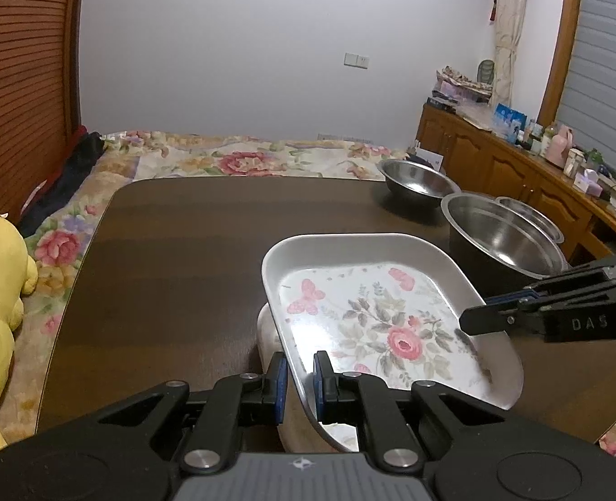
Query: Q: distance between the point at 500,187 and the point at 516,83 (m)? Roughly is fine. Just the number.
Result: 0.9
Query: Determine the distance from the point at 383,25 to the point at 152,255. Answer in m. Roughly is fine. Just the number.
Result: 2.2
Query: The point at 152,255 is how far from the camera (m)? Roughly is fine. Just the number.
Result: 0.3
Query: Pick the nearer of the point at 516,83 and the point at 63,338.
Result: point at 63,338
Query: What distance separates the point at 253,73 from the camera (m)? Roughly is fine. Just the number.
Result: 1.9
